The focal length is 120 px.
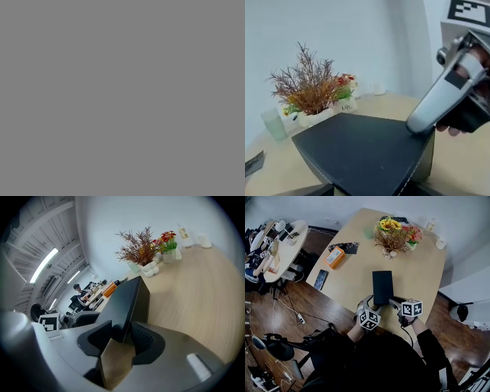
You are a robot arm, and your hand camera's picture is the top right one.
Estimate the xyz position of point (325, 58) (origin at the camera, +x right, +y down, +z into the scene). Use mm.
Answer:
(-295, -284, 812)

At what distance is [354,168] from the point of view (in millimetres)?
87

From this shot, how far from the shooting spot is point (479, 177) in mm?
115

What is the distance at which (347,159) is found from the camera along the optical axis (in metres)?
0.101

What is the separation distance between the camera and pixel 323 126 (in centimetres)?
14.8

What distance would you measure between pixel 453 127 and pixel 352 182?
0.472 ft

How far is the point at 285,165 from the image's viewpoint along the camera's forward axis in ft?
0.836

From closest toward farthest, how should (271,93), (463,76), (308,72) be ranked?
1. (463,76)
2. (308,72)
3. (271,93)

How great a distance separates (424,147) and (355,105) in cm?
48.6

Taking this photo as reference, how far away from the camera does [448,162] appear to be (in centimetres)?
17.1

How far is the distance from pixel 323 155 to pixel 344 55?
839 mm

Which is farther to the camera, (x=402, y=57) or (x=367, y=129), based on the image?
(x=402, y=57)

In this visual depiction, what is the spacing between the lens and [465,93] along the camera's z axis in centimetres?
8.9

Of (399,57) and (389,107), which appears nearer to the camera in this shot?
(389,107)

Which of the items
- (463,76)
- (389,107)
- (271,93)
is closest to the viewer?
(463,76)

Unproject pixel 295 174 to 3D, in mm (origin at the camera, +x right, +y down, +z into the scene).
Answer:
(-182, 175, 218)

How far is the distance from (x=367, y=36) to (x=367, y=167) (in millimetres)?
965

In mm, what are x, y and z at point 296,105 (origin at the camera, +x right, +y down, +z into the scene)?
(-227, 16, 346)

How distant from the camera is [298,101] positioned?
0.333 m

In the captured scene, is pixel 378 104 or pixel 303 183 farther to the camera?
pixel 378 104

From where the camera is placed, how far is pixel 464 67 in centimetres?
9.5

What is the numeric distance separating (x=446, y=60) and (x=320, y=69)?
0.374 m

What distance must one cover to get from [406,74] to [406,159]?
107.7 cm
